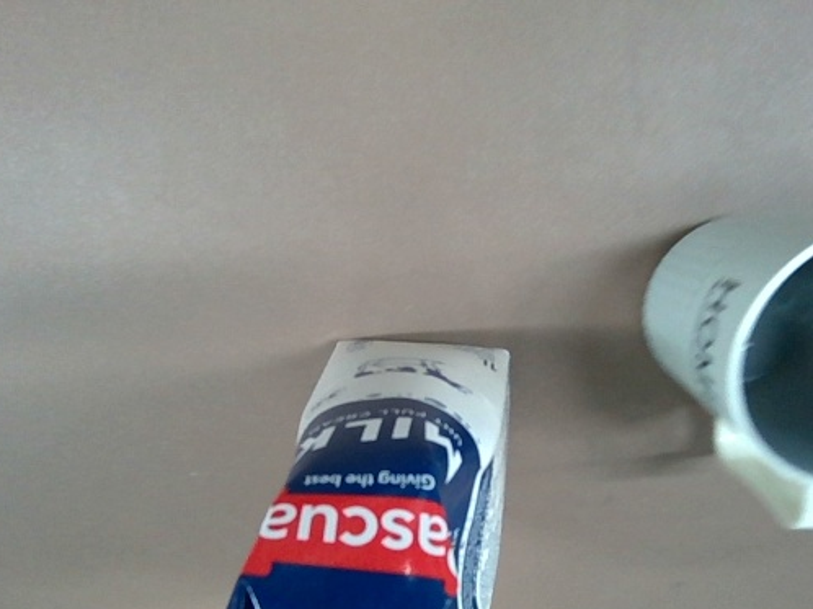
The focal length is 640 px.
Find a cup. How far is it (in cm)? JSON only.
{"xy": [777, 317], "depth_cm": 26.3}
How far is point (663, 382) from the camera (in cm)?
28.4
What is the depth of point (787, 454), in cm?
20.7
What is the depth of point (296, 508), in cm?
14.0
